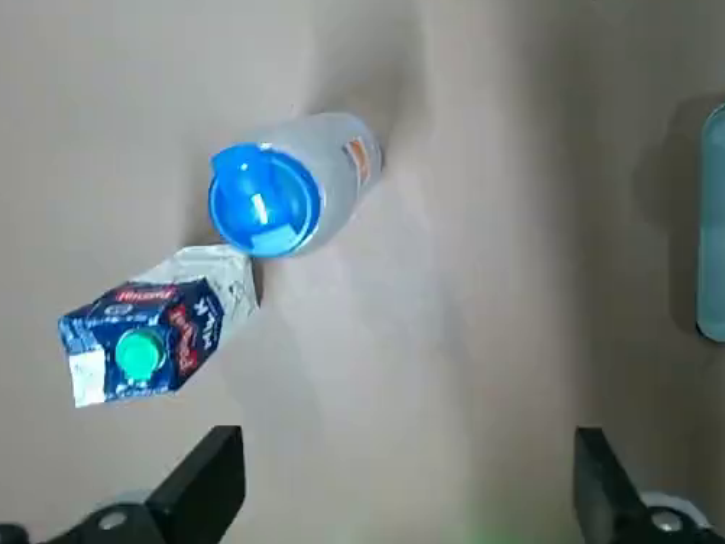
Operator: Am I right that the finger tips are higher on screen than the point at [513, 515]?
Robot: Yes.
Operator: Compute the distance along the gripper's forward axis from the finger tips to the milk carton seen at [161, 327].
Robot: 246 mm.
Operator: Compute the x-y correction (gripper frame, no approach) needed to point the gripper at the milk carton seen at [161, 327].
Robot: 201 mm to the left; 35 mm down.
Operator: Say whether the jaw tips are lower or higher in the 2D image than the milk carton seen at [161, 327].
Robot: Lower.
